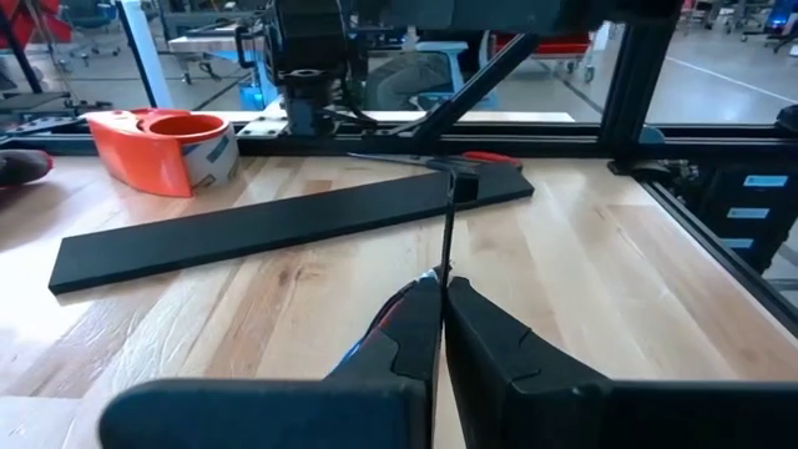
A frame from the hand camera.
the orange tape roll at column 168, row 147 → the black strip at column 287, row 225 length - 0.153 meters.
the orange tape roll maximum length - 0.145 meters.
